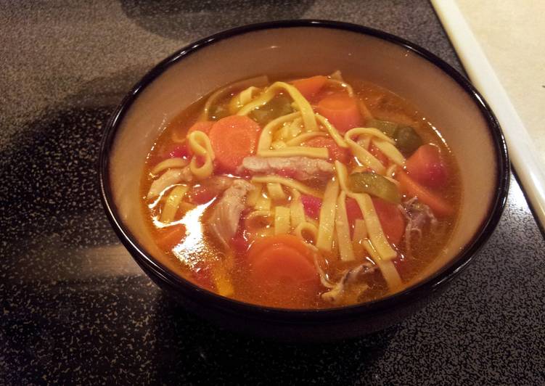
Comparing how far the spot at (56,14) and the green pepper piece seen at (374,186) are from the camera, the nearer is the green pepper piece seen at (374,186).
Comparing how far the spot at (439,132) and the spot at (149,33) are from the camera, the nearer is the spot at (439,132).
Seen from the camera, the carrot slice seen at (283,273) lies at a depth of 0.254 m.
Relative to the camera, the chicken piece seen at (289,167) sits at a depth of 0.283 m.
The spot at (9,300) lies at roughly 0.270 m from the camera.
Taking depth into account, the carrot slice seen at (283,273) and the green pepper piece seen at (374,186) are 0.050 m apart.
